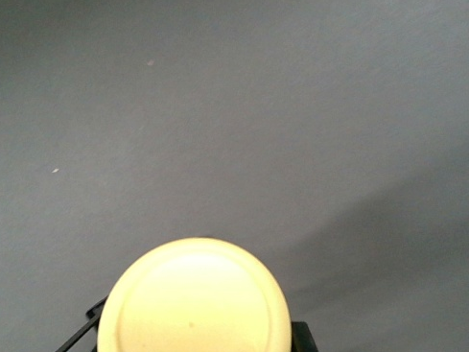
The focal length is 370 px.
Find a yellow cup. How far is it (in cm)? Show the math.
Position in the image: (195, 331)
Edges: (98, 339), (290, 339)
Apparent size = 290 - 98 = 192 px
True size ~ 5.9 cm
Depth = focal length * true size / apparent size = 370 * 5.9 / 192 = 11.4 cm
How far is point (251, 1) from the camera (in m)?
0.30
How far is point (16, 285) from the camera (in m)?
0.36
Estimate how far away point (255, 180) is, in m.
0.32
